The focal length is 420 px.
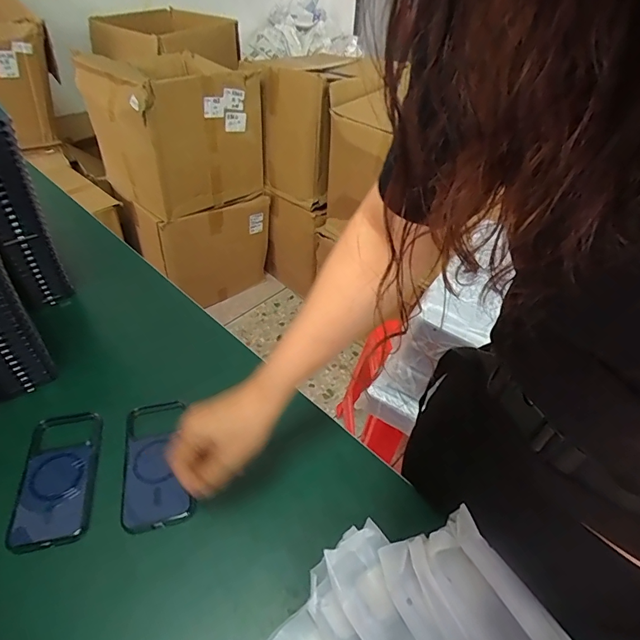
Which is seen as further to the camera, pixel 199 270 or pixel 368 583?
pixel 199 270

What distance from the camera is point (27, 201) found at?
0.58 m

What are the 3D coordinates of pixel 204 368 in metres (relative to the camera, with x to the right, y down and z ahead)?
(-0.245, 0.104, 0.894)

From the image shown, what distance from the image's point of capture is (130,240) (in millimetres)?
1674

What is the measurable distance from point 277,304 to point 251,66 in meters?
0.89

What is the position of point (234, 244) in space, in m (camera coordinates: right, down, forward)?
(-0.343, -0.305, 1.697)

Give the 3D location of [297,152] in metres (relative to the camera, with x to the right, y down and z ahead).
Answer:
(-0.086, -0.650, 1.635)

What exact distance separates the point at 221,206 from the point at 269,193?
0.22 metres

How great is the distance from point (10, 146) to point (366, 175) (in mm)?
962

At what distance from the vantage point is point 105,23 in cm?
192.4

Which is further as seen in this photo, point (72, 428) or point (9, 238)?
point (9, 238)

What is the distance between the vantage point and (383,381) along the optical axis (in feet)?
2.85

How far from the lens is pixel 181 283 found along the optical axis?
1.63 m

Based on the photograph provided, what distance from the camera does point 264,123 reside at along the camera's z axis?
153.5 cm

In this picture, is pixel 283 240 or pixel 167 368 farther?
pixel 283 240

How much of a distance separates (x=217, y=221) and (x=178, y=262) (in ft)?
0.69

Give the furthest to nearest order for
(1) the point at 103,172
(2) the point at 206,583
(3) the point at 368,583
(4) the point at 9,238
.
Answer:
(1) the point at 103,172
(4) the point at 9,238
(2) the point at 206,583
(3) the point at 368,583

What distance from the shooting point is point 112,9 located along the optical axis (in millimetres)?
2042

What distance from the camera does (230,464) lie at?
0.40 metres

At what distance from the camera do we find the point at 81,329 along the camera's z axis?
0.72 metres

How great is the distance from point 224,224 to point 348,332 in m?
1.32

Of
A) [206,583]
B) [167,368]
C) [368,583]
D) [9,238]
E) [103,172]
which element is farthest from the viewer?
[103,172]

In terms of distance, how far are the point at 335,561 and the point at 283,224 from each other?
143.9cm
